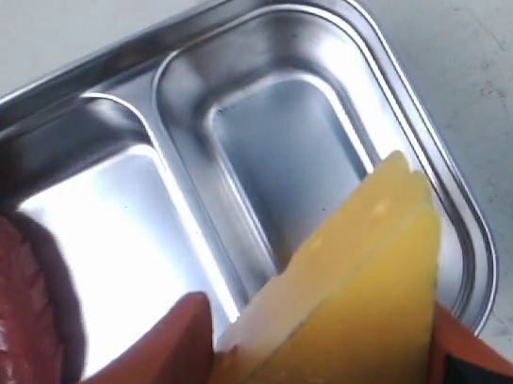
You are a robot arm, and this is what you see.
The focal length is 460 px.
- Which should a helper touch first if told to work through the objects from left to right in this photo, the yellow cheese located at (343, 329) or the red sausage located at (22, 320)?
- The red sausage.
- Suppose the robot spins its wrist half a turn around the camera's viewing axis. Would the yellow cheese located at (343, 329) then appear left or right of the red sausage located at (22, 320)?
- Left.
- For the yellow cheese located at (343, 329) and the red sausage located at (22, 320) to be equally far from the camera by moving only the red sausage located at (22, 320), should the red sausage located at (22, 320) go away from the camera or toward the camera?
- Toward the camera.
